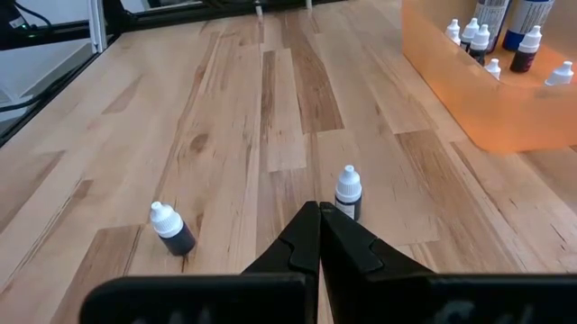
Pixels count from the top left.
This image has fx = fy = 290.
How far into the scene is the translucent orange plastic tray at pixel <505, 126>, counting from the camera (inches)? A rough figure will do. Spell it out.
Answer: Nine inches
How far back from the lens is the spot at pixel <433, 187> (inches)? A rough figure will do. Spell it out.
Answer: Nine inches
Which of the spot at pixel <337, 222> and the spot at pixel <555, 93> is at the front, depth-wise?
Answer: The spot at pixel <337, 222>
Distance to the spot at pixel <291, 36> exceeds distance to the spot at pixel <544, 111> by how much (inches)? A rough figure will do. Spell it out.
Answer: Twelve inches
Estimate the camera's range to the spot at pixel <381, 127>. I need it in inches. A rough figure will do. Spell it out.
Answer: Twelve inches
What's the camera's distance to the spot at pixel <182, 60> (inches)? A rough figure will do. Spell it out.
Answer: Nineteen inches
